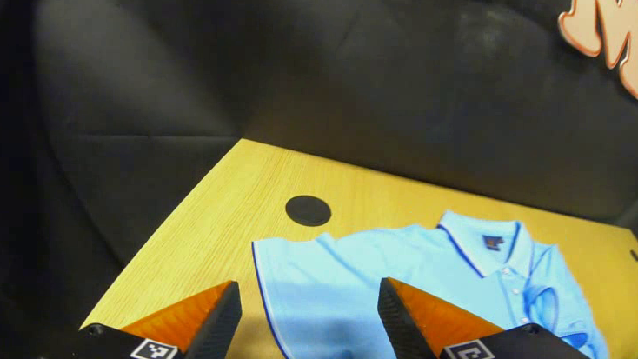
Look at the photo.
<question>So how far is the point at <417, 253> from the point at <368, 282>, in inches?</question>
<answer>2.7 in or so.</answer>
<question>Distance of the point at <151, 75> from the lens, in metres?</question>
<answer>0.282 m.</answer>
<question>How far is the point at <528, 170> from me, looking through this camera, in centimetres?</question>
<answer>Somewhere near 35.5 cm.</answer>
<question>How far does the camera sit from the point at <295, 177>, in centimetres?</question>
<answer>33.1 cm.</answer>
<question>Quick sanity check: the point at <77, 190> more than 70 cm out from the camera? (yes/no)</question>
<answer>no</answer>
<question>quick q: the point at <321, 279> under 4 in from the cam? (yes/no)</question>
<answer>no</answer>
